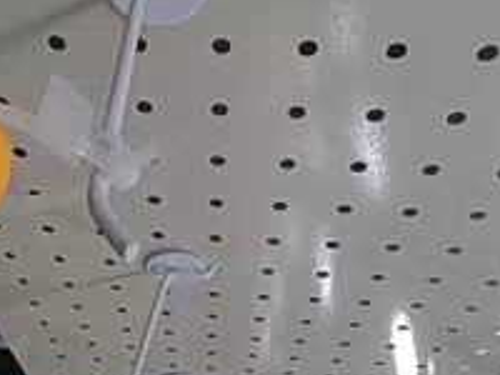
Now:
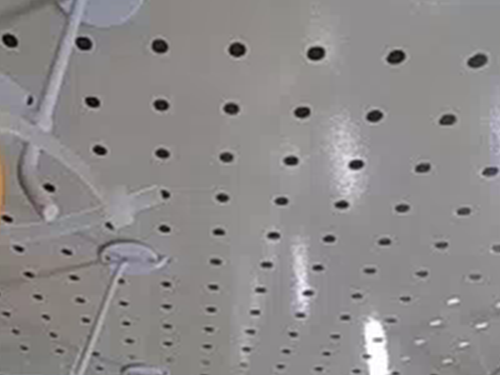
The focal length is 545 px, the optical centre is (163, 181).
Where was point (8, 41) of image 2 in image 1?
[55, 43]
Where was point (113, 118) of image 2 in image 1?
[166, 124]
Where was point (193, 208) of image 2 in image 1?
[248, 217]
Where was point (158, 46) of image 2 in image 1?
[220, 45]
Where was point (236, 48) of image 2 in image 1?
[306, 47]
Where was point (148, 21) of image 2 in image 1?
[211, 18]
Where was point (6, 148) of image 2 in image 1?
[49, 157]
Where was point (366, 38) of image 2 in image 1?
[455, 33]
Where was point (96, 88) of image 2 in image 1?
[149, 92]
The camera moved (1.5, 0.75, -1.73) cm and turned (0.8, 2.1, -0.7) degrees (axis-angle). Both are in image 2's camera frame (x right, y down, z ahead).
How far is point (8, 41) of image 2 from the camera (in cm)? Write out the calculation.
Match in image 1: (55, 43)
Lens distortion: small
With the camera's turn undone = (55, 43) rotated by (-0.8, -2.1, 0.7) degrees = (36, 49)
Parallax in x = 36 − 8 = 28 px
Pixels from centre = 36 − 163 = -127 px
Depth = (focal length × move right − pixels from centre × move ahead) ÷ parallax = (545 × 1.5 − (-127) × (-1.73)) ÷ 28 = (817.5 − 219.71) ÷ 28 = 597.79 ÷ 28 = 21.3 cm
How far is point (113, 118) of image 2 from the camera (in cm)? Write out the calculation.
Match in image 1: (166, 124)
Lens distortion: small
With the camera's turn undone = (166, 124) rotated by (-0.8, -2.1, 0.7) degrees = (147, 132)
Parallax in x = 147 − 113 = 34 px
Pixels from centre = 147 − 163 = -16 px
Depth = (focal length × move right − pixels from centre × move ahead) ÷ parallax = (545 × 1.5 − (-16) × (-1.73)) ÷ 34 = (817.5 − 27.68) ÷ 34 = 789.82 ÷ 34 = 23.2 cm
